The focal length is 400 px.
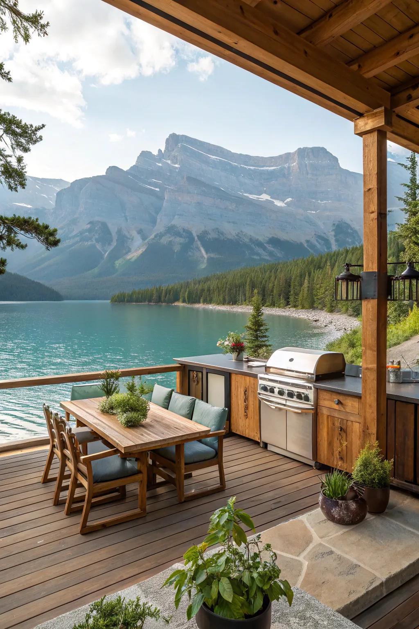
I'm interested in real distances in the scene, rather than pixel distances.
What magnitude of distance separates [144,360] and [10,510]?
84.5ft

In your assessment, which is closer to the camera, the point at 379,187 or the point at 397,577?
the point at 397,577

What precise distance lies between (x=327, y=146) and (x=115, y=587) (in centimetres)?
6737

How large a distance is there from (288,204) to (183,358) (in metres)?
53.1

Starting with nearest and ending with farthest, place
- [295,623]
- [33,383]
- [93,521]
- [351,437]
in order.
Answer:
[295,623] → [93,521] → [351,437] → [33,383]

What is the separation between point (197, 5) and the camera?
74.2 inches

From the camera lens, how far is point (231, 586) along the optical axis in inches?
52.6

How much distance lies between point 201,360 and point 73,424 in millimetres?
2273

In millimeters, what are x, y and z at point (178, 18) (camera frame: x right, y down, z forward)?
(-151, -1426, 1943)

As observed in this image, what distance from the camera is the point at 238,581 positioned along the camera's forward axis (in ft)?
4.60

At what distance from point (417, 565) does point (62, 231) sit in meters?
58.7

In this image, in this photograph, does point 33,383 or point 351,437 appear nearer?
point 351,437

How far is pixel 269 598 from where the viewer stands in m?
1.38

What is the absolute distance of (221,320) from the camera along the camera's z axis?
86.4 feet

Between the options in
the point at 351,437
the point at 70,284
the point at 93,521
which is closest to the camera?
the point at 93,521

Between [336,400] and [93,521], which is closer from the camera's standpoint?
[93,521]

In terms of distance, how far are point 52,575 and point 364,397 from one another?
246 centimetres

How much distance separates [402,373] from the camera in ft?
12.8

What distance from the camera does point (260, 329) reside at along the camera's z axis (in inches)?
628

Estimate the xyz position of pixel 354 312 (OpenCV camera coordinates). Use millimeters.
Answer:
(4478, -70, 12492)

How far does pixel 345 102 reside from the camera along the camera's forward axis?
9.29ft

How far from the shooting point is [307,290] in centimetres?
1579

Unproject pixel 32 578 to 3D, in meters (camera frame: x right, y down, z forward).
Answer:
(-1.04, 1.54, 2.36)
